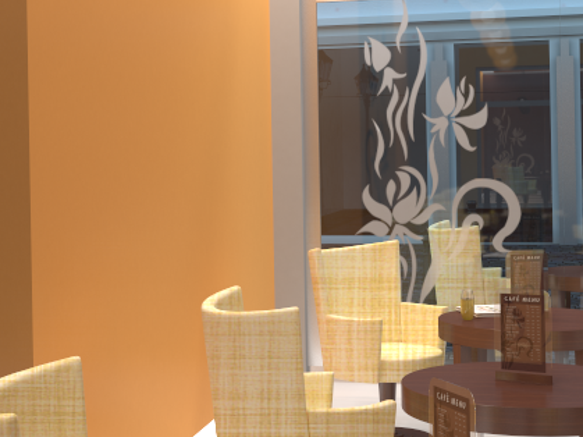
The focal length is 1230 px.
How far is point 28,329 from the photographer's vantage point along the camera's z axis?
4204mm

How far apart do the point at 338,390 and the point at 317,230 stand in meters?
1.05

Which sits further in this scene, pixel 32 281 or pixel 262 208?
pixel 262 208

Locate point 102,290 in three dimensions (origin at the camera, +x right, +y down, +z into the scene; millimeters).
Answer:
(-759, 287, 4930)

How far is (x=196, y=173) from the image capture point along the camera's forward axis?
20.8ft

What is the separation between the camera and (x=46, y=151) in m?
4.36

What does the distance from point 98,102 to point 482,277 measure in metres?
3.80

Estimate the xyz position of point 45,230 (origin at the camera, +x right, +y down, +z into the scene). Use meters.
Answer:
(-0.88, 0.04, 4.35)

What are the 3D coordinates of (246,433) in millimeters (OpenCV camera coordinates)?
(-153, 721, 4198)

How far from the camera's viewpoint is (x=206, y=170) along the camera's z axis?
6.51m

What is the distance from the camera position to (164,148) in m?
5.77

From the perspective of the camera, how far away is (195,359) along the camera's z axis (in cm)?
629

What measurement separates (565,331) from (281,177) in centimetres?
279

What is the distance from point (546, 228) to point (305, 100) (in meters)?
1.74

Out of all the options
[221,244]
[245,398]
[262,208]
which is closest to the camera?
[245,398]

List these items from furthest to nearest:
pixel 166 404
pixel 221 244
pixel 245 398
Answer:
pixel 221 244 > pixel 166 404 > pixel 245 398

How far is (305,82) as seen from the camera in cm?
815

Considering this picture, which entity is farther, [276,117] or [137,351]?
[276,117]

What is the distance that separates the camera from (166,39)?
5.80 m

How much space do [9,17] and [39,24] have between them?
26 cm

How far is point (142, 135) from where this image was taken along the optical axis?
214 inches

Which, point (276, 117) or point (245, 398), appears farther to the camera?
point (276, 117)

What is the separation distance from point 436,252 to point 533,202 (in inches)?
27.2
